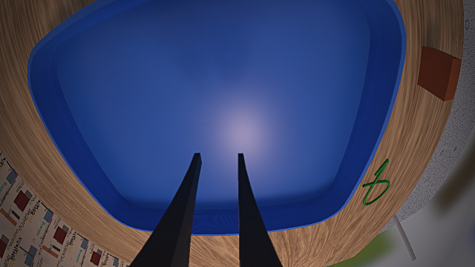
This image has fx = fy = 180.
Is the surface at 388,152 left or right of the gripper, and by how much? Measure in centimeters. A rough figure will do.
About 22 cm to the right.

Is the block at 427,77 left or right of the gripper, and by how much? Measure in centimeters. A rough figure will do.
About 22 cm to the right.

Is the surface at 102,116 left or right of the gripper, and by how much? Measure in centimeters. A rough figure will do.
About 12 cm to the left.

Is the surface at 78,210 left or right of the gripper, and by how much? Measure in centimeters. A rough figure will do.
About 37 cm to the left.

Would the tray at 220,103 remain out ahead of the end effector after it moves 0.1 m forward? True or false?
false

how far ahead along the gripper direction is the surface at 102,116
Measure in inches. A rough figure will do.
Roughly 2 in.

